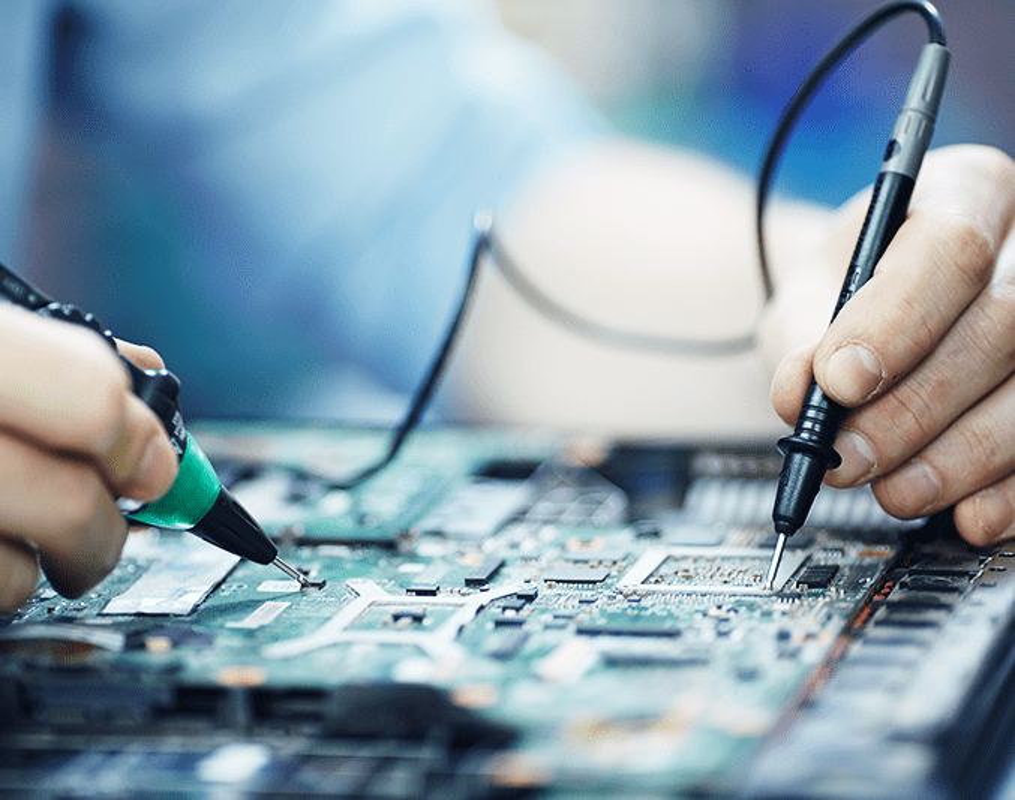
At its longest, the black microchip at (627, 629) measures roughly 0.8 inches.
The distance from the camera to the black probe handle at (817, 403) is 13.6 inches.
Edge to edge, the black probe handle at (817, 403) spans 0.4 inches.
